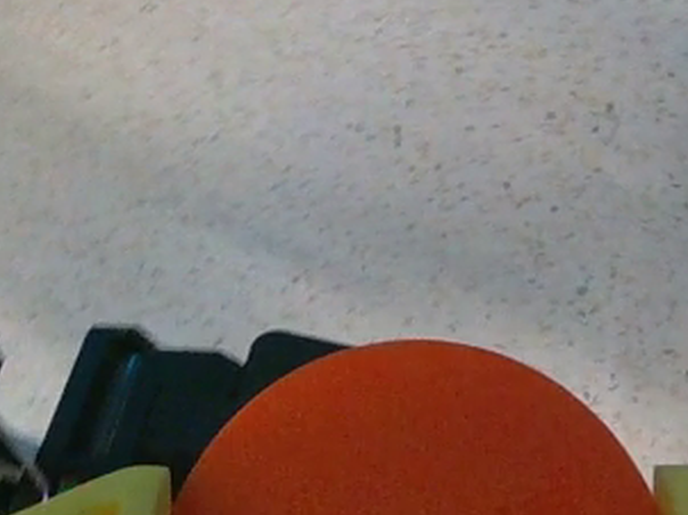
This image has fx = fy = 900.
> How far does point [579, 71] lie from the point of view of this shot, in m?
0.399m
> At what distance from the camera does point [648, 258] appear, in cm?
36.2cm
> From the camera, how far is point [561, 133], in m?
0.395m
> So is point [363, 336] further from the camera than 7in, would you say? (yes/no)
yes
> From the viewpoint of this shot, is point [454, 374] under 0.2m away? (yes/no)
yes
